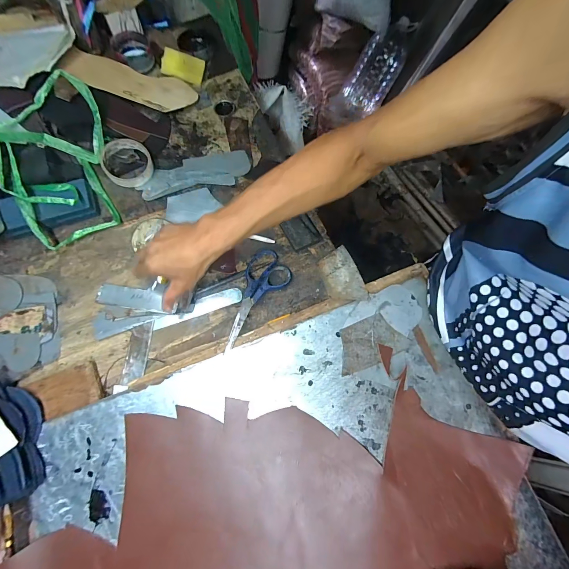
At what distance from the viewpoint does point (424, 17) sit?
122.9 centimetres

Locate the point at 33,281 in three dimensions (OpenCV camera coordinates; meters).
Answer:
(-0.411, -0.005, 0.480)

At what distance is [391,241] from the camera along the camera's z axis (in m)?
1.530

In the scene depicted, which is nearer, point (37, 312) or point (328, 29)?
point (37, 312)

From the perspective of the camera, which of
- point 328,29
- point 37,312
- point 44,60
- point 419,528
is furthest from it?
point 328,29

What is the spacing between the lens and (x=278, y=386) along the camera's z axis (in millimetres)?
434

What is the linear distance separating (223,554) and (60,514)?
21.8 centimetres

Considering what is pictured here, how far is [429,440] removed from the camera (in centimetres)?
41.6

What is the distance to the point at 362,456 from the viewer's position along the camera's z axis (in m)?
0.408

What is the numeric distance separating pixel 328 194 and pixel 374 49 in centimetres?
127.9

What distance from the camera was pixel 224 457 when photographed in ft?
1.332

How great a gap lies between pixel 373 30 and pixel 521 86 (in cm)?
153.9

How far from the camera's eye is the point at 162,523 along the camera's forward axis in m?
0.383

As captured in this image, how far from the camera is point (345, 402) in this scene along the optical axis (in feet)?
1.405

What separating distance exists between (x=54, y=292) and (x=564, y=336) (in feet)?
2.149

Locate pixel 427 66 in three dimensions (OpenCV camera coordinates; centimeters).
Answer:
(62.6, -95.2, 128.2)

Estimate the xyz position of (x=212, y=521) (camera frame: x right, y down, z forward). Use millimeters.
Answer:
(-95, 311, 384)

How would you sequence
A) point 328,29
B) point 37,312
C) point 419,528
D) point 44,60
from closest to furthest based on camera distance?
point 419,528 → point 37,312 → point 44,60 → point 328,29

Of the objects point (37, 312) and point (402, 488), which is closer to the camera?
point (402, 488)

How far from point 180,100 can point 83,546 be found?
0.747m

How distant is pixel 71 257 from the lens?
50.0cm

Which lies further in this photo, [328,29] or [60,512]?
[328,29]

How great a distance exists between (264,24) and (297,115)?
1.095 meters
